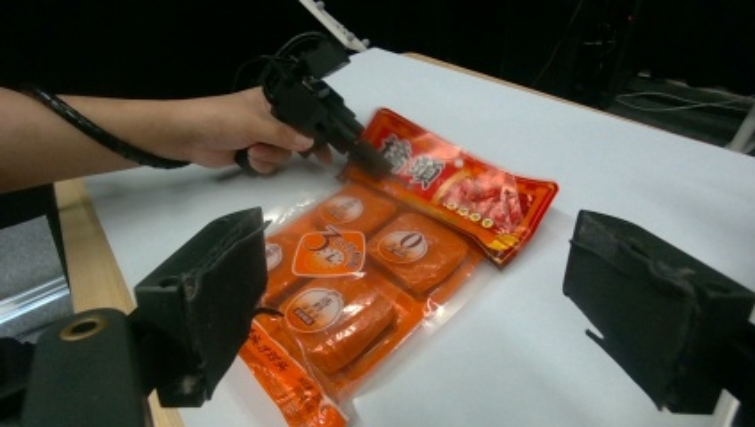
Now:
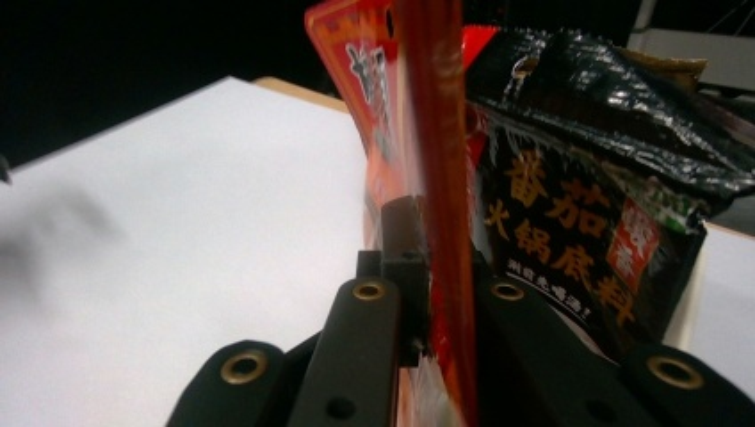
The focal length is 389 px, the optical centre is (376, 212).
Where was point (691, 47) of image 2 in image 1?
out of view
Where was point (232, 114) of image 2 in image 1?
[391, 81]
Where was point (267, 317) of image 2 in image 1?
[526, 299]
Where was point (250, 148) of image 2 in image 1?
[425, 115]
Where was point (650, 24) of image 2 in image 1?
out of view
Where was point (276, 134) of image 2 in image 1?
[451, 104]
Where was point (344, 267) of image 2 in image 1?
hidden
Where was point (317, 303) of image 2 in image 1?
hidden
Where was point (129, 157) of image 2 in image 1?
hidden
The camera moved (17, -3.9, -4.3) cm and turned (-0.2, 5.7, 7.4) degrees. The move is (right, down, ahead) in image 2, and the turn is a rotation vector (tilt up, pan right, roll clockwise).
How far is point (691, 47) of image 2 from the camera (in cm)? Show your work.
Same point in image 1: out of view, so can't triangulate
Depth: about 124.9 cm
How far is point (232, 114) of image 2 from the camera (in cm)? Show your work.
Same point in image 1: (391, 81)
Lens distortion: small
Corrected for the turn = (391, 81) rotated by (0.2, -5.7, -7.4) degrees = (335, 81)
Disparity in x = 335 - 232 = 103 px
Pixels from centre = 335 - 376 = -41 px
Depth = (focal length * move right - pixels from centre * move ahead) / disparity = (389 * 17 - (-41) * (-4.3)) / 103 = (6613 - 176.3) / 103 = 6436.7 / 103 = 62.5 cm
